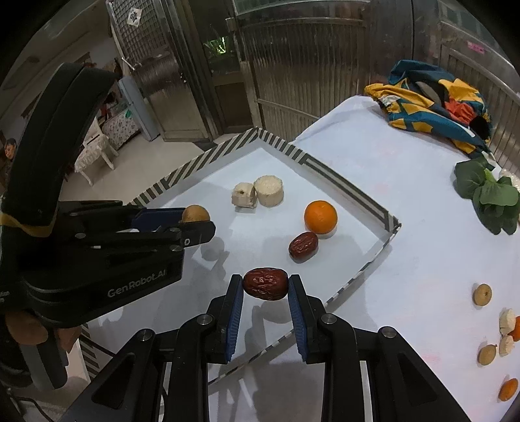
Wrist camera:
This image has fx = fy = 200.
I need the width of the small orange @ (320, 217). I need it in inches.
1.2 in
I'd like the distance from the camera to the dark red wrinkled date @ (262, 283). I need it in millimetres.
112 mm
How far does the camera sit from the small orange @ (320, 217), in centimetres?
17.3 cm
